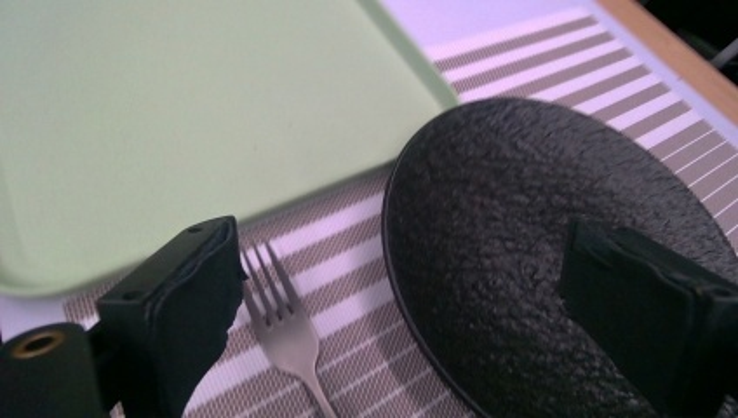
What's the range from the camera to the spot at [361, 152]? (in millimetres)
233
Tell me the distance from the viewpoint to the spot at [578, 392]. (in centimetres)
17.3
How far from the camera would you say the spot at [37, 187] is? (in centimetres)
18.7
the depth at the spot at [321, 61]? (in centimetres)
26.5
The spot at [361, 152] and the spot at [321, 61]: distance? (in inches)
3.2
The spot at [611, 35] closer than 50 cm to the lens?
Yes
